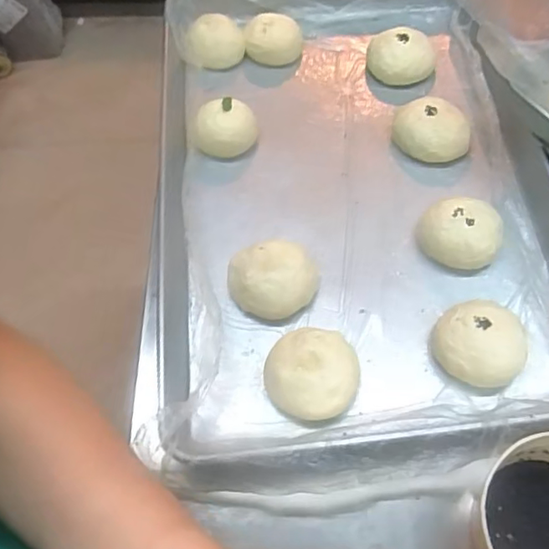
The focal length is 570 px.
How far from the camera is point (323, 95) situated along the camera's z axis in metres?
0.715

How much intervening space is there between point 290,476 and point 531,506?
20.0cm

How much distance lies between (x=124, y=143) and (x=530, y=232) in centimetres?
165.3

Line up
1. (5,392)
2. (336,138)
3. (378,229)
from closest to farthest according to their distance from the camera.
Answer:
(5,392) < (378,229) < (336,138)

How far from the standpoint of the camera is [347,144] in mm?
673

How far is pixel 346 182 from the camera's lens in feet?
2.106

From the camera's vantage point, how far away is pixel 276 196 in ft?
2.087

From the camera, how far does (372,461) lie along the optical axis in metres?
0.449

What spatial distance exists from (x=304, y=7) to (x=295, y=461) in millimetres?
608

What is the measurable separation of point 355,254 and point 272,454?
0.237 m

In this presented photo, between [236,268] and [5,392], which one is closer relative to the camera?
[5,392]

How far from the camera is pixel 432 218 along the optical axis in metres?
0.575

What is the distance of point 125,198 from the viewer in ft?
6.215

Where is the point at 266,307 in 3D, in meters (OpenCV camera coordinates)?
(-0.006, 0.032, 0.542)

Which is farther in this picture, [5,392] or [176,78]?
[176,78]

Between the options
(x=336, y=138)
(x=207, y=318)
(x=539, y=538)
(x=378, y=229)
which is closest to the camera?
(x=539, y=538)

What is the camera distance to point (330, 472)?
1.452 feet

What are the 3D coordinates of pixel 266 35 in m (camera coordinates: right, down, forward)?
(-0.008, -0.303, 0.732)

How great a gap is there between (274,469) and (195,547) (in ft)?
0.625

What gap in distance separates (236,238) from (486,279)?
0.872 ft

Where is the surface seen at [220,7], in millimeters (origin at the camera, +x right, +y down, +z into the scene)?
(-70, -362, 789)

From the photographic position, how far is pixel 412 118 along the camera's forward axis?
25.64 inches

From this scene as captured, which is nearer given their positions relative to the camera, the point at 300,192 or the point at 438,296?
the point at 438,296
